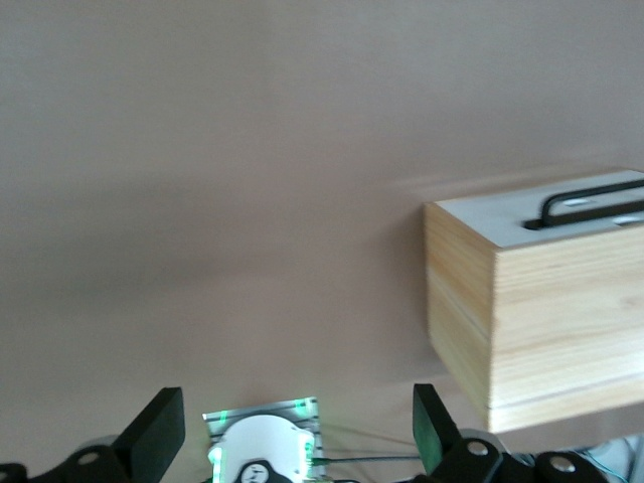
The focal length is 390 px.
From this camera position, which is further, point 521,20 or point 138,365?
point 138,365

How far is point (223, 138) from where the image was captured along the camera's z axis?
512 mm

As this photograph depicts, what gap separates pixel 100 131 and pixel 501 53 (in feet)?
1.758

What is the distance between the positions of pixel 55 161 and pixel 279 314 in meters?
0.370

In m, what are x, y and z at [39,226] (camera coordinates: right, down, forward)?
(-0.385, -0.025, 0.521)

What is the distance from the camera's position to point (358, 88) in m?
0.513

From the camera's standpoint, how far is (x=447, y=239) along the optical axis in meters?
0.536

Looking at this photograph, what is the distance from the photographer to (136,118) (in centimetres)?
48.9

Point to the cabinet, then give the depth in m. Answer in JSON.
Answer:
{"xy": [543, 322], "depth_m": 0.446}

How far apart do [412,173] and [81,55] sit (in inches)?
17.54

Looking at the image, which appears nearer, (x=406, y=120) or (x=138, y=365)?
(x=406, y=120)

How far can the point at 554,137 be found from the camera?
1.894 ft

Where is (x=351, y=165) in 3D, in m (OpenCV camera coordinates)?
(0.037, -0.113, 0.550)

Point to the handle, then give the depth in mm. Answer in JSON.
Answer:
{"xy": [589, 199], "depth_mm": 500}

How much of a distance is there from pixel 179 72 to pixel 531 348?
0.540 m

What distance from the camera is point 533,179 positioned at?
0.598m

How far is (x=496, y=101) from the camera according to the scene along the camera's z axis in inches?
21.44

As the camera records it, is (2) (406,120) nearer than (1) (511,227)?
No

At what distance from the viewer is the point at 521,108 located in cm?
55.3
